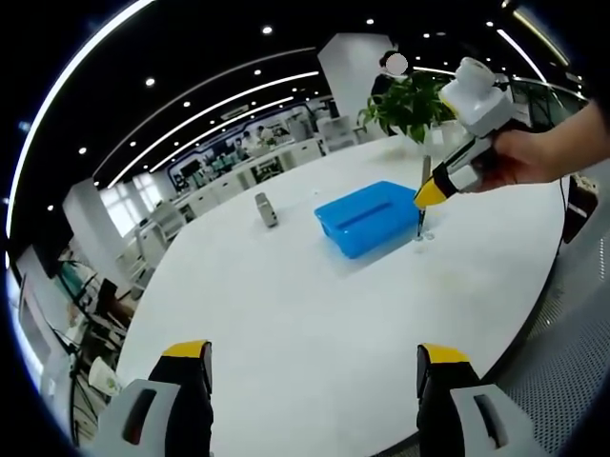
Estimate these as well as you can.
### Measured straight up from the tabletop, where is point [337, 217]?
It's 2.1 centimeters up.

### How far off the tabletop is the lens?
The camera is at 20.5 centimeters.

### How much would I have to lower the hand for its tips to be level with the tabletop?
The drop is 9.4 centimeters.

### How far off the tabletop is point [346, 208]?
Its height is 3.0 centimeters.

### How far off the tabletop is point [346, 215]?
Its height is 1.7 centimeters.

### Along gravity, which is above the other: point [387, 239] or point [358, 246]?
It's point [358, 246].

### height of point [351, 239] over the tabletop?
It's 3.8 centimeters up.

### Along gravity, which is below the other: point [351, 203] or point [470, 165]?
It's point [351, 203].

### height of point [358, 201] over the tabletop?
It's 3.4 centimeters up.

